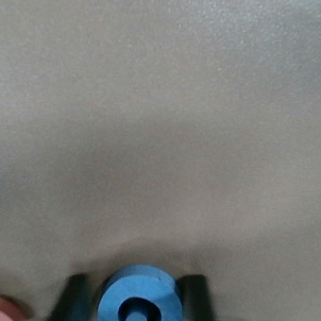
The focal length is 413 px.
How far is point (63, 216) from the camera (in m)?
0.151
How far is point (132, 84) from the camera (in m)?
0.143
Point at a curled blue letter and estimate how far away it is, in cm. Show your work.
Location: (140, 309)
Edges: (100, 298), (182, 319)
Size in the image = sqrt((182 - 100)^2 + (319 - 298)^2) = 85 px
True size: about 3.0 cm
Depth = focal length * true size / size in the image = 413 * 3.0 / 85 = 14.6 cm
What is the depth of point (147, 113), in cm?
14.4
